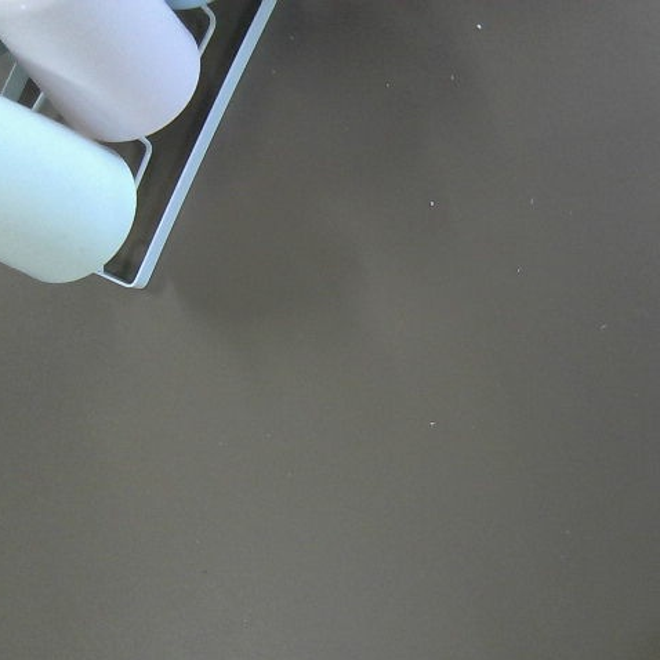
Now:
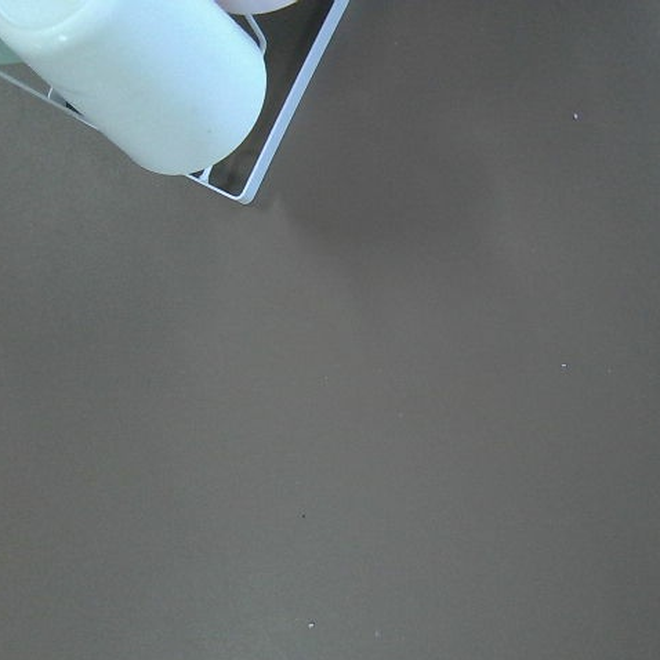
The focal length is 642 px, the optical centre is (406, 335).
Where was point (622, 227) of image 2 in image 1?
[476, 300]
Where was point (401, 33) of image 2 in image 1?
[275, 131]
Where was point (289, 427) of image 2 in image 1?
[188, 490]
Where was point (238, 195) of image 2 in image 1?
[131, 282]
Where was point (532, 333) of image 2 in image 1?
[403, 396]
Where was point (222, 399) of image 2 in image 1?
[126, 467]
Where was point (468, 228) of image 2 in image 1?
[342, 304]
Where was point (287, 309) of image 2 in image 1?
[183, 383]
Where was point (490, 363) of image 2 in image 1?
[367, 425]
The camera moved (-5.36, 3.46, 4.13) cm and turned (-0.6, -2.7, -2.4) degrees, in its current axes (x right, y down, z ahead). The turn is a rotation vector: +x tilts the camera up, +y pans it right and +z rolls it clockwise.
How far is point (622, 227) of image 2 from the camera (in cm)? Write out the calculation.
In image 1: (476, 300)
Lens distortion: small
With the camera's turn undone = (476, 300) rotated by (0.6, 2.7, 2.4) degrees = (508, 297)
Shift in x = 508 - 622 = -114 px
Pixels from centre = 508 - 406 = 102 px
Depth = (focal length * move right - pixels from centre * move ahead) / shift = (642 * (-5.36) - 102 * 4.13) / (-114) = (-3441.12 - 421.26) / (-114) = -3862.38 / (-114) = 33.9 cm
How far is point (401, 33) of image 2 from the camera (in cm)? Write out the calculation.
In image 1: (275, 131)
Lens distortion: small
With the camera's turn undone = (275, 131) rotated by (0.6, 2.7, 2.4) degrees = (315, 121)
Shift in y = 121 - 33 = 88 px
Pixels from centre = 121 - 335 = -214 px
Depth = (focal length * move down - pixels from centre * move ahead) / shift = (642 * 3.46 - (-214) * 4.13) / 88 = (2221.32 - (-883.82)) / 88 = 3105.14 / 88 = 35.3 cm
